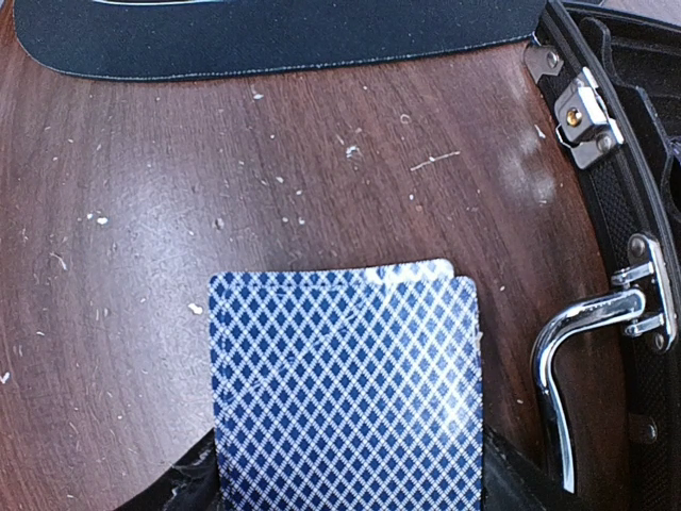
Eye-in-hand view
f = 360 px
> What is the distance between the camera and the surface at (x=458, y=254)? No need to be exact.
Along the camera's viewing axis, the surface at (x=458, y=254) is 105 millimetres out.
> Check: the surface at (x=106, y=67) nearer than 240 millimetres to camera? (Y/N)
Y
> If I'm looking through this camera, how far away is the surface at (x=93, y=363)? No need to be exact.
Seen from the camera, the surface at (x=93, y=363) lies at a depth of 99 millimetres.
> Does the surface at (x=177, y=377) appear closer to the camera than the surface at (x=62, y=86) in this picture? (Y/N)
Y
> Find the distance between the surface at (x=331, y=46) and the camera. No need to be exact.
The photo places the surface at (x=331, y=46) at a depth of 120 millimetres.
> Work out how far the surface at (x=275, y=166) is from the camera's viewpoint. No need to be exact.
As far as I can tell, the surface at (x=275, y=166) is 112 millimetres from the camera.
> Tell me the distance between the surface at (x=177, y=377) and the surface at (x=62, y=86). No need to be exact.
The vector from the surface at (x=177, y=377) to the surface at (x=62, y=86) has a length of 147 millimetres.
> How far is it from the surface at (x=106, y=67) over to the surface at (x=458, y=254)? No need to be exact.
The surface at (x=106, y=67) and the surface at (x=458, y=254) sit about 163 millimetres from each other.
